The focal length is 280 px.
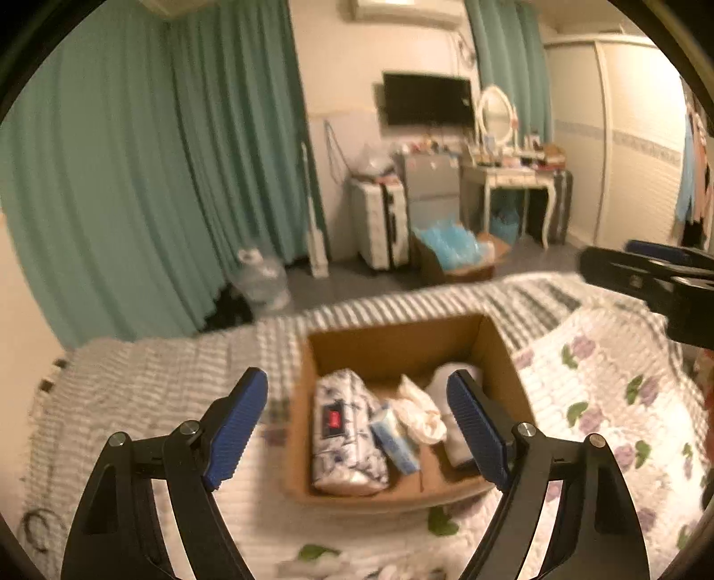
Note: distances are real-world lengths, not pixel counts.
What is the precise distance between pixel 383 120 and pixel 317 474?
2.077m

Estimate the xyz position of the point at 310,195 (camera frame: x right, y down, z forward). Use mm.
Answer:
(-321, -772, 1912)

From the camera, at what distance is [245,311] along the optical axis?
5.653 ft

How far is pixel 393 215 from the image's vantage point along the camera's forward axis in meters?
1.664

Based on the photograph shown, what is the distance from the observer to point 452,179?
5.377ft

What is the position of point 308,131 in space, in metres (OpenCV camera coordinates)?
(-0.325, -1.197, 1.675)

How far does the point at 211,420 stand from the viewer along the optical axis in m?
0.074

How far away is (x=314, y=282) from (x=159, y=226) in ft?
3.720

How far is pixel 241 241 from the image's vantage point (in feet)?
6.576

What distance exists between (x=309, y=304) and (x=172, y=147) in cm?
144.9

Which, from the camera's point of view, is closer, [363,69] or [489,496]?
[489,496]

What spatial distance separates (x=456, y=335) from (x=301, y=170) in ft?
6.239

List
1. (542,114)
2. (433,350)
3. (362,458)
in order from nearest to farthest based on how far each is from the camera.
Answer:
(362,458) < (433,350) < (542,114)

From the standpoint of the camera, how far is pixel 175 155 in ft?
4.436

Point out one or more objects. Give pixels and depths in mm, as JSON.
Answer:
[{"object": "small blue-and-white pack", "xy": [395, 435], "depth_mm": 236}, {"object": "open cardboard box", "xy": [393, 343], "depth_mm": 328}, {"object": "red label", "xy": [334, 419], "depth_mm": 239}, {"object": "crumpled cream cloth", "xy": [419, 410], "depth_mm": 255}]

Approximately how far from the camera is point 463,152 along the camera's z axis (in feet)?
5.885

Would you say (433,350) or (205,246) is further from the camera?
(205,246)

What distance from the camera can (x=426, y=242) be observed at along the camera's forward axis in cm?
152.6
